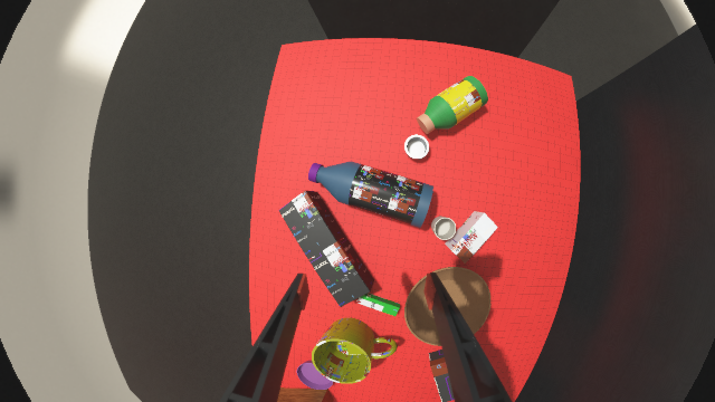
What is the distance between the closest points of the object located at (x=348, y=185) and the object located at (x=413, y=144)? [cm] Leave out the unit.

3.4

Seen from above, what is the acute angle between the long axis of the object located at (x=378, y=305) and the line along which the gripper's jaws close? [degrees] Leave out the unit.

19

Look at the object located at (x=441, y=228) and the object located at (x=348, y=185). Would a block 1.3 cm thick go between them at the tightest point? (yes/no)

Yes.

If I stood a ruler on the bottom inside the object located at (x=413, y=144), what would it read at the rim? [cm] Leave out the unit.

1.8

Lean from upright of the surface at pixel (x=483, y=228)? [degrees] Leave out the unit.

90

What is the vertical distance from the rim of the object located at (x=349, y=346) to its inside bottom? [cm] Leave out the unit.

7.7

